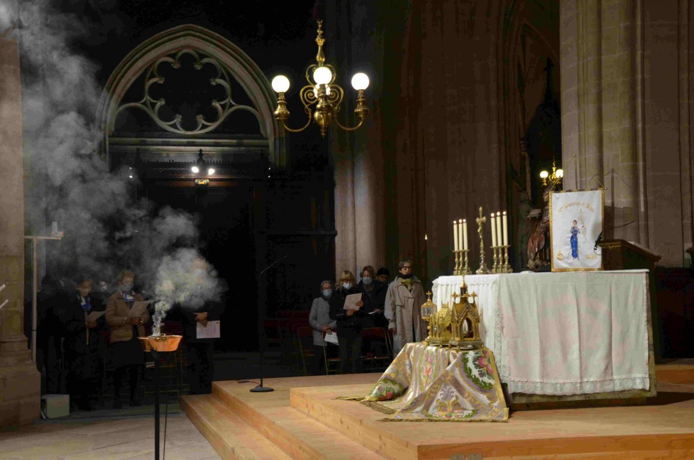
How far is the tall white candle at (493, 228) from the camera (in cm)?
615.6
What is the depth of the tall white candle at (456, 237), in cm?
677.0
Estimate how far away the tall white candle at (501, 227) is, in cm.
609.8
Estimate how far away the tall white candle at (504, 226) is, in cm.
605.5
